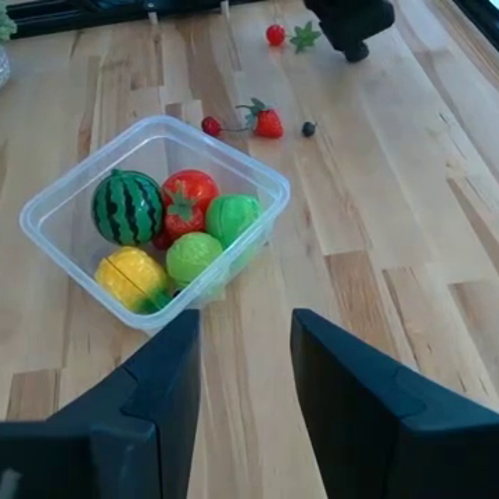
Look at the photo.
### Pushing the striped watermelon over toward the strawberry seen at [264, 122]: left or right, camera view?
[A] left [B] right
[B] right

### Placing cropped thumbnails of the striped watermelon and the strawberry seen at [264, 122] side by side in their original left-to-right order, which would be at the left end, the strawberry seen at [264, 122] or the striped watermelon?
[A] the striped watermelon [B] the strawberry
[A] the striped watermelon

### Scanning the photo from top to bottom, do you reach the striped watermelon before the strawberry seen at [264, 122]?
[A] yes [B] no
[B] no

